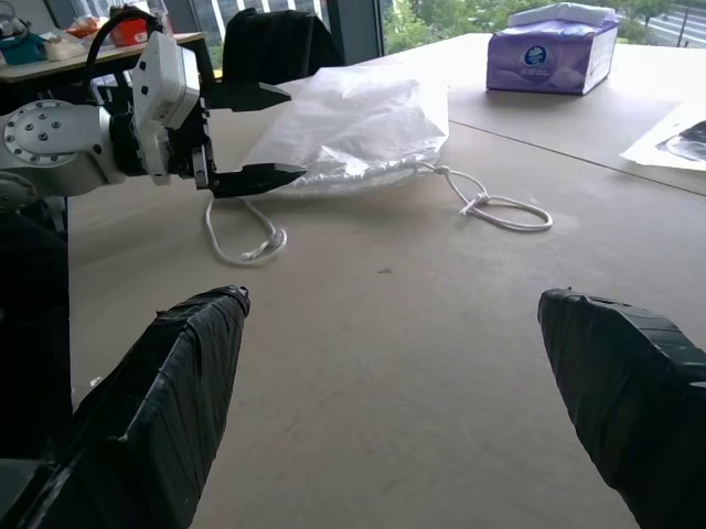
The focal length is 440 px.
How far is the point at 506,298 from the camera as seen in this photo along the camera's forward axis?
9.68 inches

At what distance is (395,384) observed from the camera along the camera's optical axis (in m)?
0.206

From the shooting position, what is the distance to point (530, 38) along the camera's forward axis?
51.2 centimetres

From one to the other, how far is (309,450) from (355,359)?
0.053m

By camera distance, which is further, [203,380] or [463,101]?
[463,101]

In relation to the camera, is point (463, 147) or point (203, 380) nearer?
point (203, 380)

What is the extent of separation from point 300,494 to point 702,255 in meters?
0.268

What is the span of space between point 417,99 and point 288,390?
340 mm

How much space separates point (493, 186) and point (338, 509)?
275mm

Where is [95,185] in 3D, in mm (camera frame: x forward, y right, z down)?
(338, -198, -62)

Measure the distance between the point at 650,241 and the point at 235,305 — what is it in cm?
28.2

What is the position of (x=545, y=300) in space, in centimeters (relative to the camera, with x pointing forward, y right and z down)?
(10.2, 4.7, 0.9)

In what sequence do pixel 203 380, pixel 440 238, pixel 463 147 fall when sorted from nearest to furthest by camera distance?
pixel 203 380, pixel 440 238, pixel 463 147

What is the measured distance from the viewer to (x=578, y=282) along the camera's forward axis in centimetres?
25.0

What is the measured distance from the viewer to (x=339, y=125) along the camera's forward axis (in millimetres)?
422

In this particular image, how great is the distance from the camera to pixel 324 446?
0.599 ft

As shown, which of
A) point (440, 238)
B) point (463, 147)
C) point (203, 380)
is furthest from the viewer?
point (463, 147)

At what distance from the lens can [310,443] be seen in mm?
185

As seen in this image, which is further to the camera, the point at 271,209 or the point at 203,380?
the point at 271,209

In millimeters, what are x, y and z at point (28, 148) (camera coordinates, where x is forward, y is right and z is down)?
(303, -226, -82)

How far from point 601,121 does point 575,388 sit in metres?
0.449

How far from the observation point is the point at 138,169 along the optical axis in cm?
33.7

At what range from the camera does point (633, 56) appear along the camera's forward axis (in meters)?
0.627
